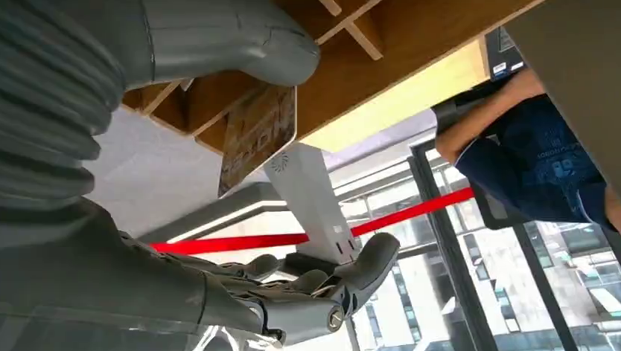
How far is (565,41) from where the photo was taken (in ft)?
0.651

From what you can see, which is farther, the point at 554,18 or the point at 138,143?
the point at 138,143

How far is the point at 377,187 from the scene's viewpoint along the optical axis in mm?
3446

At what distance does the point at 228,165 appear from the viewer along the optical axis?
14.7cm

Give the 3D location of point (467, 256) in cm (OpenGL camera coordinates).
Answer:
(156.8, -81.3, -317.4)

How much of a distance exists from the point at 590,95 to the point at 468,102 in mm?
710

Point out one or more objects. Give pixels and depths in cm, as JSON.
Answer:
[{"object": "brownish card", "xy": [258, 139], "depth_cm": 13.3}, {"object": "box", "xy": [383, 49], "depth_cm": 13.5}]

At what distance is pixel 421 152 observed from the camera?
10.973 feet

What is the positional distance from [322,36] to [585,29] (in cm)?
17.8

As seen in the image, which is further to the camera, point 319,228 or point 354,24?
point 319,228

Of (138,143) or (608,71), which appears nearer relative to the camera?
(608,71)

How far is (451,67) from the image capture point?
43.2 cm

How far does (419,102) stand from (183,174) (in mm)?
2733

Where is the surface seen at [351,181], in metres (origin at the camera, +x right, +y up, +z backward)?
(0.434, -0.059, -3.382)

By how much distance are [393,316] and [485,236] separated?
4.132 ft

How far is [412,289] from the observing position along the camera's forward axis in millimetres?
3378

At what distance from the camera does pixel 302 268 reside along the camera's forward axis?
1191mm

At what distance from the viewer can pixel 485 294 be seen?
10.066ft
